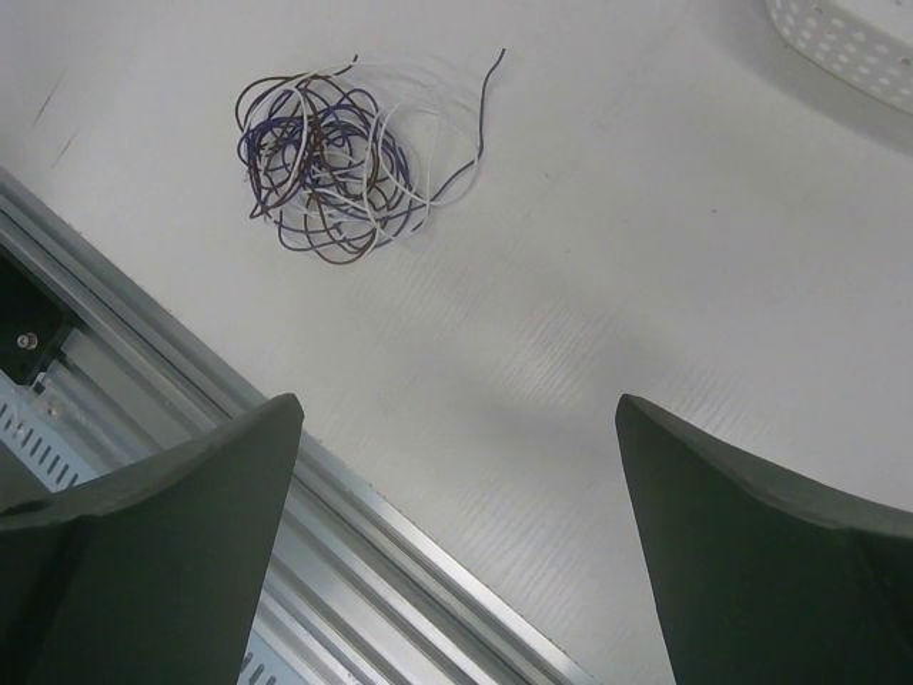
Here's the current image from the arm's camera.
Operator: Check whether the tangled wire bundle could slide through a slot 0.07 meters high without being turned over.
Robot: Yep
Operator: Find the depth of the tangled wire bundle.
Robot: ~0.374 meters
